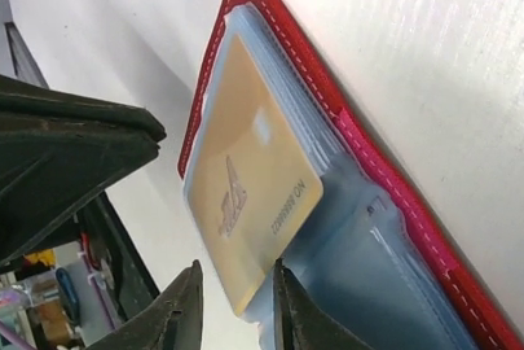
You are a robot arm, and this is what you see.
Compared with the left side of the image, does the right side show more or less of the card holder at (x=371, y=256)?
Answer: more
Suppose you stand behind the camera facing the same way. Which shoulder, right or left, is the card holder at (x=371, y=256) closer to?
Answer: right
